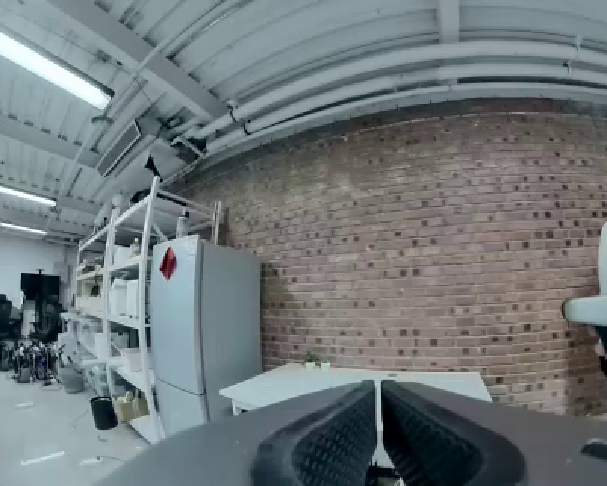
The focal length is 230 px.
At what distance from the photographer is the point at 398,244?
1258mm

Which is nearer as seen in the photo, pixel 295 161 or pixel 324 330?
pixel 324 330

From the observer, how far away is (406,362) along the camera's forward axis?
1.08 m

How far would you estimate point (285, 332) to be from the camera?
1.53m

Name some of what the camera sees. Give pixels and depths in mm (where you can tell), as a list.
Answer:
- grey fridge (208,327): 1207 mm
- desk (329,382)

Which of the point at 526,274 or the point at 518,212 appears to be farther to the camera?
the point at 518,212

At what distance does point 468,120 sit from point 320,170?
1097 millimetres

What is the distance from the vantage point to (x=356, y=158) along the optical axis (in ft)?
5.05

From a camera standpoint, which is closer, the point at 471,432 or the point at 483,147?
the point at 471,432

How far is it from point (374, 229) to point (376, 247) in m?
0.12

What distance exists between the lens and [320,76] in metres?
1.33

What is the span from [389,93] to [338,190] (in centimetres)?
77.2

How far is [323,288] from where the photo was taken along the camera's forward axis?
57.15 inches

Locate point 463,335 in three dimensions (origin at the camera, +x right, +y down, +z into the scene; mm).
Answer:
(842, 494, 952)

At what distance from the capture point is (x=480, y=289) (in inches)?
37.77

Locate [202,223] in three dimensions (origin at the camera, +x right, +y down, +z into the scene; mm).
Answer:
(-920, -186, 2119)

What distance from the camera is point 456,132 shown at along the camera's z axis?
1.22 m

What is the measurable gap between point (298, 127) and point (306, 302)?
4.554 feet
